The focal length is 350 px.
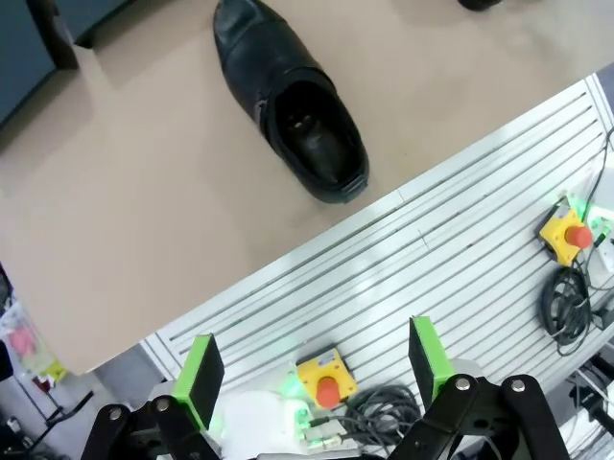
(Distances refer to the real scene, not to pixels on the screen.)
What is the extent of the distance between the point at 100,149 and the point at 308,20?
305 millimetres

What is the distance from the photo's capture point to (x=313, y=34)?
1.197 feet

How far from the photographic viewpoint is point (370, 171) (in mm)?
394

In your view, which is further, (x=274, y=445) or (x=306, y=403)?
(x=306, y=403)

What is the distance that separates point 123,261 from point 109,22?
32.6 centimetres

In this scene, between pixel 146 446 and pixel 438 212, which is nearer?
pixel 146 446

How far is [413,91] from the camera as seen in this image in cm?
37.8

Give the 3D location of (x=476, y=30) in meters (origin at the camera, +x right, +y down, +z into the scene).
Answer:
(0.218, -0.267, 0.362)

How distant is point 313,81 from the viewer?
11.24 inches

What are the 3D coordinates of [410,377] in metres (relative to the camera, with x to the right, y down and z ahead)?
(0.190, 0.264, 0.597)

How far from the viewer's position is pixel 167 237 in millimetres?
406

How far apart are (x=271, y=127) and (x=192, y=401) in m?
0.255

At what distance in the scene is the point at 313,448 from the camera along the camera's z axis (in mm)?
536

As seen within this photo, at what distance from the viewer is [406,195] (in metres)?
0.535

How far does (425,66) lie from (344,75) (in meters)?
0.101

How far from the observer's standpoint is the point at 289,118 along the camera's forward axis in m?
0.342

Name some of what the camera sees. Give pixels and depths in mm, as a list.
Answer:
- ribbed white panel (460,279): 563 mm
- shoe (293,102): 324 mm

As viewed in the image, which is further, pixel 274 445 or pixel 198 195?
pixel 274 445
